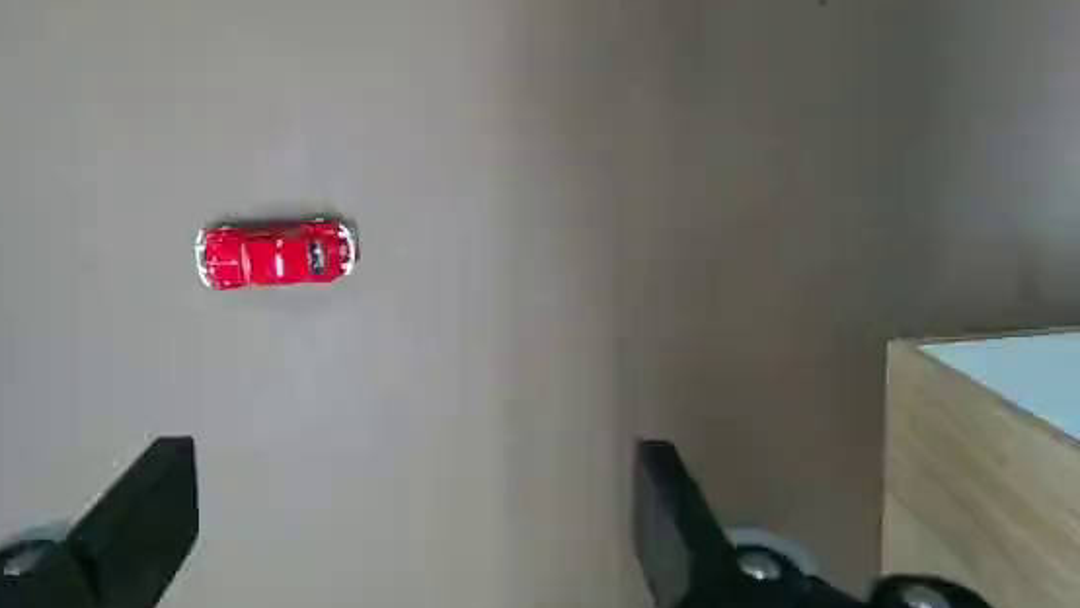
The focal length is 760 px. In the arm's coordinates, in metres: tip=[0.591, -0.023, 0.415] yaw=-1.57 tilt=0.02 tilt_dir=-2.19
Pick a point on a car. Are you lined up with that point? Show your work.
Car: at (275, 258)
Going straight down, the gripper lands at: (446, 197)
Error right in the picture ≈ -0.123 m
Error up in the picture ≈ -0.040 m
Picture right, in the arm's axes = (cos(yaw), sin(yaw)) = (cos(-1.57), sin(-1.57)) = (0.001, -1.000)
Picture up, in the arm's axes = (-sin(yaw), cos(yaw)) = (1.000, 0.001)
Move = error right × picture right + error up × picture up = -0.123 × (0.001, -1.000) + (-0.040) × (1.000, 0.001) = (-0.040, 0.123) m
Target = tip + move = (0.591, -0.023) + (-0.040, 0.123) = (0.551, 0.100) m
Distance to move = √((-0.040)² + 0.123²) = 0.129 m
Lined up (within 0.02 m)? 0.129 ≥ 0.02, so no
